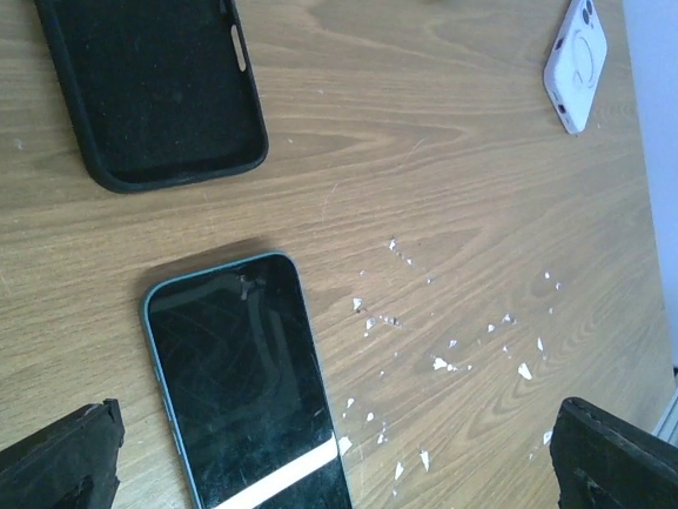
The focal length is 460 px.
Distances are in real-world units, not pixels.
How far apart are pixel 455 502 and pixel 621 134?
19.49 inches

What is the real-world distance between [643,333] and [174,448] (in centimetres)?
60.6

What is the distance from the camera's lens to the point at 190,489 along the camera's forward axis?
0.577ft

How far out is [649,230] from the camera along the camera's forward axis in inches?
24.74

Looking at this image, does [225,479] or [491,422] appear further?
[491,422]

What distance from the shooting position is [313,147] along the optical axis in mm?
238

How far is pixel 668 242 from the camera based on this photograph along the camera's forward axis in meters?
0.68

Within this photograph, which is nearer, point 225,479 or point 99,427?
point 99,427

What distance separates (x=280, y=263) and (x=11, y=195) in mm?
103

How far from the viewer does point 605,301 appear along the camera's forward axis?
19.77 inches

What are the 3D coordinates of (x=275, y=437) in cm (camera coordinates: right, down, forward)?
(-2.8, 8.1, 20.1)

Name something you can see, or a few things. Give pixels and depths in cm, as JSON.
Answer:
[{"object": "empty black case", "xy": [158, 76], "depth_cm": 18.1}, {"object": "bare phone", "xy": [244, 402], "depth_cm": 19.2}, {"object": "white case", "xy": [576, 64], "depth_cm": 45.5}]

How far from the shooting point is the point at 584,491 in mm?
83

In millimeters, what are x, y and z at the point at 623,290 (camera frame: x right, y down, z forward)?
(334, 43, 542)

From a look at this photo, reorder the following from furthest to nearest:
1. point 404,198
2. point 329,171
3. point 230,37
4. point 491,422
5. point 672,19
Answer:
point 672,19, point 491,422, point 404,198, point 329,171, point 230,37

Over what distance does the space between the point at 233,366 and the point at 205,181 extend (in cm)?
7.9

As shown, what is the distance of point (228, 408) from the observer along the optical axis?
18.7 cm

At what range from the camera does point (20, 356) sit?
147mm
